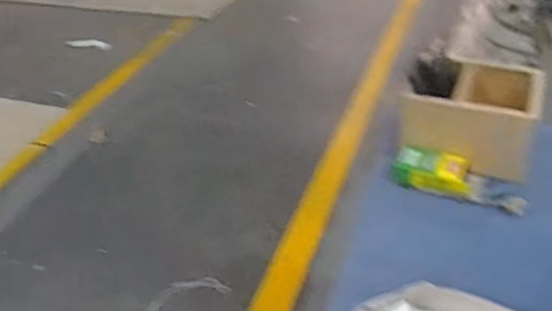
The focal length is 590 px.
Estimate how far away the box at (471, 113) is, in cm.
109.2
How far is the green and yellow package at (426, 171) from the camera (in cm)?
103.0
